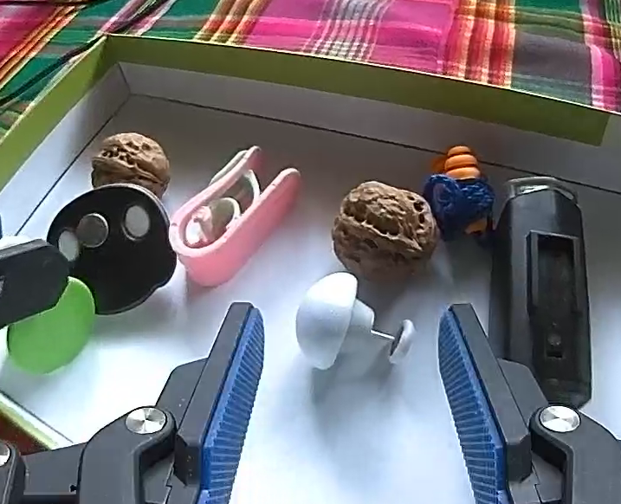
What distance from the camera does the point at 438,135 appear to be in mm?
178

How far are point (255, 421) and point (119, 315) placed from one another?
0.194 ft

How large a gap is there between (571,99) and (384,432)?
0.154 m

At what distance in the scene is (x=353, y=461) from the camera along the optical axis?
5.23 inches

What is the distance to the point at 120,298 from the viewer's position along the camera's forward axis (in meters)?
0.161

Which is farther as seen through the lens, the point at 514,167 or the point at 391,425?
the point at 514,167

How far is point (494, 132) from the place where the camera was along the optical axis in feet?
0.545

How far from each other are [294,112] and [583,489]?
0.167m

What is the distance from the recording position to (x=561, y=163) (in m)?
0.163

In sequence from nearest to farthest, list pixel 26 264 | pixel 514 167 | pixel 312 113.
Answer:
pixel 26 264 → pixel 514 167 → pixel 312 113

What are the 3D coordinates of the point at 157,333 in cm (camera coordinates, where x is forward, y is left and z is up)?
(16.2, 4.8, -2.6)

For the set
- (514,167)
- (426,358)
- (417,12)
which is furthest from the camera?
(417,12)

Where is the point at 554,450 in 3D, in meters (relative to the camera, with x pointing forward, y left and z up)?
(0.074, -0.037, -0.032)

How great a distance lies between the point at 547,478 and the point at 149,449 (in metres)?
0.062

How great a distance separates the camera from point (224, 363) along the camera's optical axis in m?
0.099

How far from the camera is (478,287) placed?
0.154 metres

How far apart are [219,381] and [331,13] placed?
0.212m

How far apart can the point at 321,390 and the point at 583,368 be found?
2.76 inches

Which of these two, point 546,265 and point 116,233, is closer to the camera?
point 546,265

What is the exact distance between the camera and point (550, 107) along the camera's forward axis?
14.9 centimetres

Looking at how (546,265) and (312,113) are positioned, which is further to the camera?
(312,113)

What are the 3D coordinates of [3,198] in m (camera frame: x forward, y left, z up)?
(0.183, 0.120, 0.017)

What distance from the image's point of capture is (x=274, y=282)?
0.548 ft
